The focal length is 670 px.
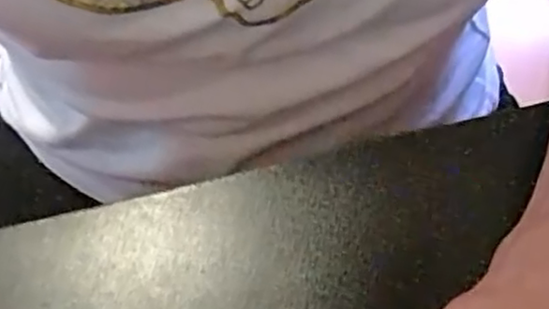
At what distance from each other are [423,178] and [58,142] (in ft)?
0.701

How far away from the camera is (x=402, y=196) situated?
310 millimetres

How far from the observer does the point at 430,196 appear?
0.302m

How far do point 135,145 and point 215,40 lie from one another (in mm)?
123

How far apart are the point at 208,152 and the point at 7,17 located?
12.5cm

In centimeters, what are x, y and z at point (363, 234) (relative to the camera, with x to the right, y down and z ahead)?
(4.2, 3.7, 31.3)

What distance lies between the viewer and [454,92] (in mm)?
410

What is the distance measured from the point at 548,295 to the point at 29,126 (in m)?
0.339

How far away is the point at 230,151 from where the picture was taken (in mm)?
352

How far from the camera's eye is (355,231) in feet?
1.036

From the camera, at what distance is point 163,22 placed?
25.1cm

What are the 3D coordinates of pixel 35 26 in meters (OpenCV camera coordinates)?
(-0.093, -0.050, 0.265)

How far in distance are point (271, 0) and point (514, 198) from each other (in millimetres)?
129

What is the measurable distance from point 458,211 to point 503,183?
0.92 inches

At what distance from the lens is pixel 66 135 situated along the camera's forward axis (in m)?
0.388

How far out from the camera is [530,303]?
159 mm

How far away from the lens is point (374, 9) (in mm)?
262

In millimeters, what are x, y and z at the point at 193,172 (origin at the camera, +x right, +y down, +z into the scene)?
(-42, 9, 361)
